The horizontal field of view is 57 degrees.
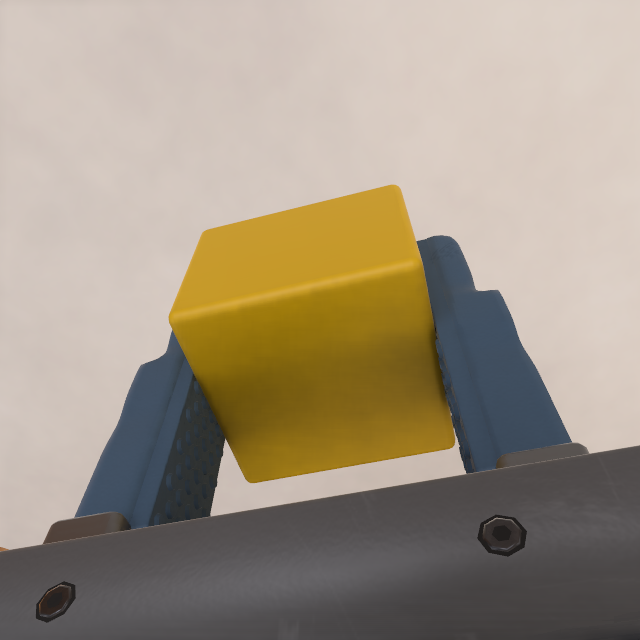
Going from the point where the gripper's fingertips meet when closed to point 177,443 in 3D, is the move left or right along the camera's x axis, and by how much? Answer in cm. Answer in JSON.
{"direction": "left", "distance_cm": 2.7}

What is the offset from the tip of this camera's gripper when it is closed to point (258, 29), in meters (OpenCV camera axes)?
(-0.033, -0.145, 0.151)

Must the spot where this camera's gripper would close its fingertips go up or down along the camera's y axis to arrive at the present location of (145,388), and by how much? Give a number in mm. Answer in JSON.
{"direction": "down", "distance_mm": 21}

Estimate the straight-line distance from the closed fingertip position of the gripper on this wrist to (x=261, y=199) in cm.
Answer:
21.8

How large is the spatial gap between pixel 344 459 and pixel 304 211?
0.06 metres

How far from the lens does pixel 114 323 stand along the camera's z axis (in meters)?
0.41

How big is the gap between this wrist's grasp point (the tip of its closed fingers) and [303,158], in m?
0.21

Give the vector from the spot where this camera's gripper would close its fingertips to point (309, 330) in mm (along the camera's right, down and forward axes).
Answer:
(-3, 9, -41)

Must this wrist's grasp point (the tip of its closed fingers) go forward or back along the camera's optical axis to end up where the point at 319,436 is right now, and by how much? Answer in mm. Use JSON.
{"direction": "back", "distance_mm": 25}

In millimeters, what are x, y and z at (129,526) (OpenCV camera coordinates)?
(-30, 32, 91)

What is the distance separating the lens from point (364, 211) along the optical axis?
0.13 meters

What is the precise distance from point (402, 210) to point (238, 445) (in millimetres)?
63

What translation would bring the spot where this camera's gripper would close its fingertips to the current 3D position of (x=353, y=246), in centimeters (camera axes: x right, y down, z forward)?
(0.6, -0.8, -3.9)

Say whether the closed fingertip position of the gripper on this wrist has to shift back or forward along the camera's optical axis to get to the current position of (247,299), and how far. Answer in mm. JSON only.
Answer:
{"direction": "back", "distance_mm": 44}

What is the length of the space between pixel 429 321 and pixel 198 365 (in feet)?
0.15

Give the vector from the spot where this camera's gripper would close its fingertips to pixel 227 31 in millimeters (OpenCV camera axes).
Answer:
(-49, -144, 152)

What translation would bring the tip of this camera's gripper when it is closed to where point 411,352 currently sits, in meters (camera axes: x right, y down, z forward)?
(0.017, 0.013, -0.038)

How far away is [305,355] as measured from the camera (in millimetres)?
117

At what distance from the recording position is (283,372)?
0.391 feet

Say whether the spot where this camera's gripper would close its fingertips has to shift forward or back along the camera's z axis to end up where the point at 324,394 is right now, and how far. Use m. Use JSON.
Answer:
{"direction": "back", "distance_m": 0.032}
